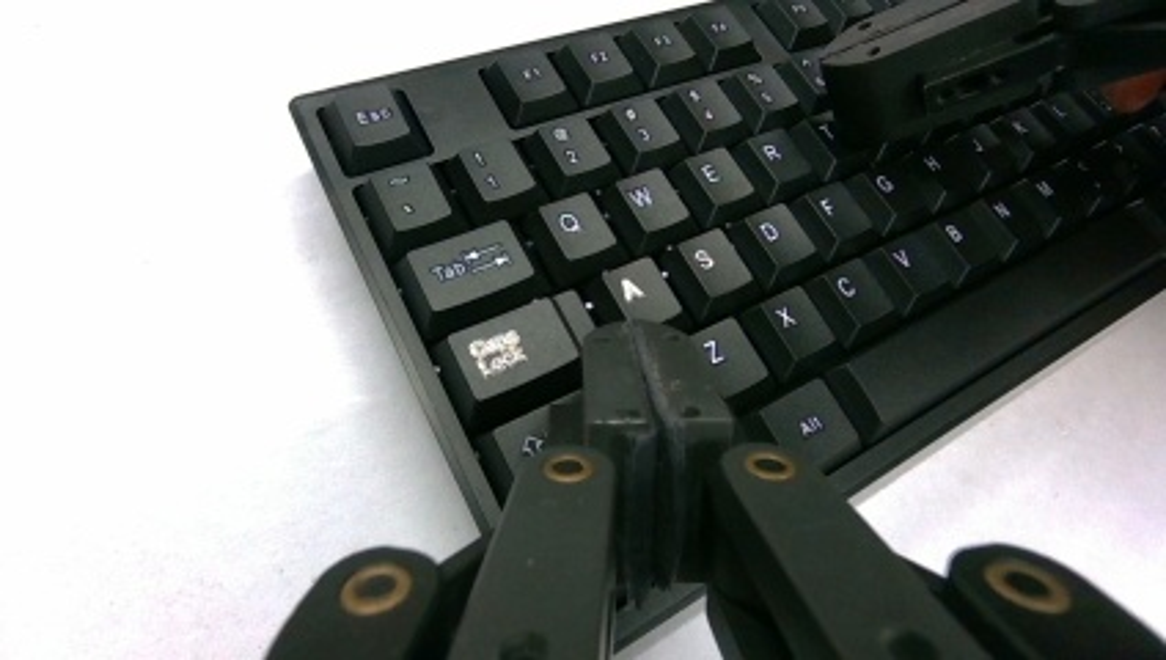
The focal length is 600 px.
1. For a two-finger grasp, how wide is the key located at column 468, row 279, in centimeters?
1.7 centimeters wide.
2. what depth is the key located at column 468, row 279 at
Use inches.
It's roughly 4.5 inches from the lens.
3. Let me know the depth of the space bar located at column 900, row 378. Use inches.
Roughly 5.0 inches.
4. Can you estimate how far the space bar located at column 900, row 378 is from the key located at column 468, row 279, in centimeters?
About 9.3 centimeters.
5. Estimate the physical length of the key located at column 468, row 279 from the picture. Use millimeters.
I'd put the key located at column 468, row 279 at 25 millimeters.
